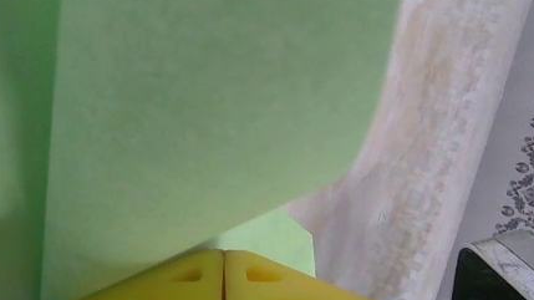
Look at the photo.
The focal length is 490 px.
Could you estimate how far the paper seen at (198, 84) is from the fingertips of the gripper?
about 4.5 cm
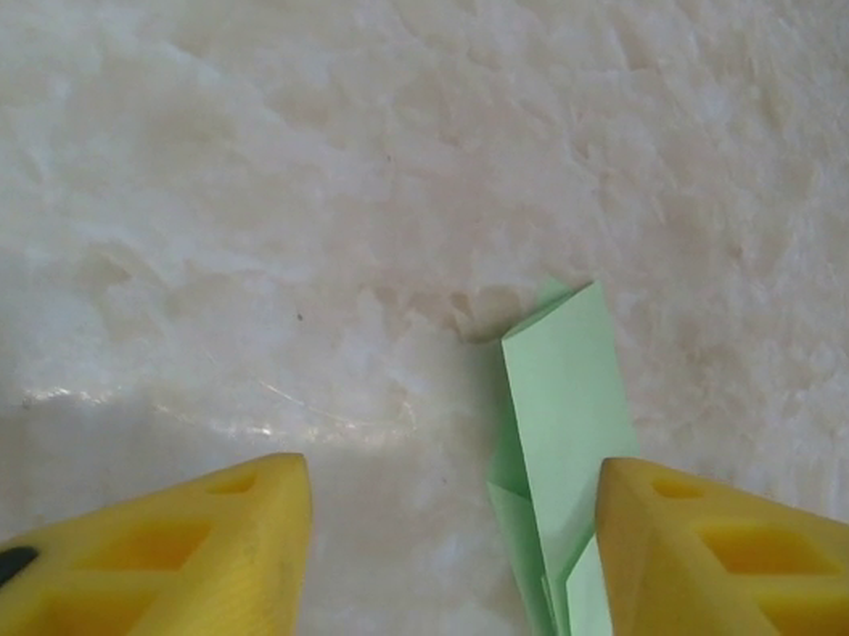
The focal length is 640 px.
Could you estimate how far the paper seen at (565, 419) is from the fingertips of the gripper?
about 19.9 cm
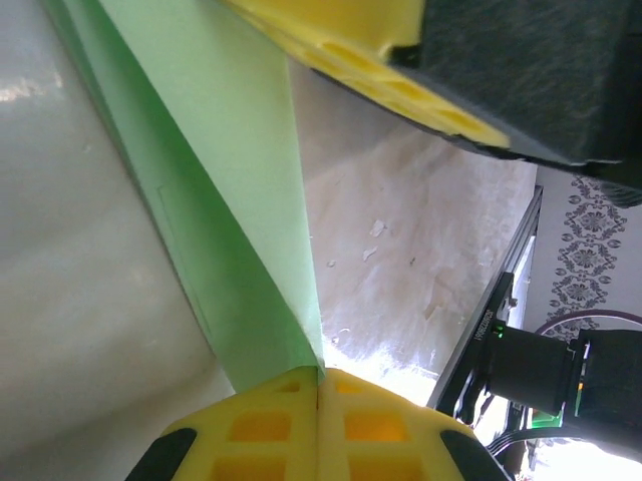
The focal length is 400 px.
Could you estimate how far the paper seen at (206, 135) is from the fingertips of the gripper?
about 6.2 cm
